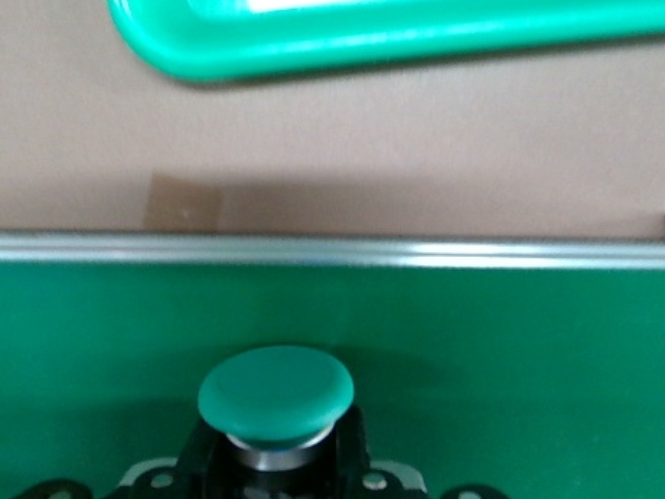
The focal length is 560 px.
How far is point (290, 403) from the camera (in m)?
0.134
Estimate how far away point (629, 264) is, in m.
0.151
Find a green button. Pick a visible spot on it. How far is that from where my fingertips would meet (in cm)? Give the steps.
Where the fingertips would meet: pixel (285, 440), depth: about 16.4 cm
Green button: pixel (276, 394), depth: about 13.8 cm
Forward = object depth - fingertip depth = 13.8 - 16.4 = -2.6 cm
Right of the fingertips: about -0.1 cm
Down from the fingertips: about -2.1 cm
Total distance = sqrt(forward^2 + right^2 + down^2) = sqrt((-2.6)^2 + (-0.1)^2 + (-2.1)^2) = 3.3 cm
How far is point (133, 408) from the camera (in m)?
0.162
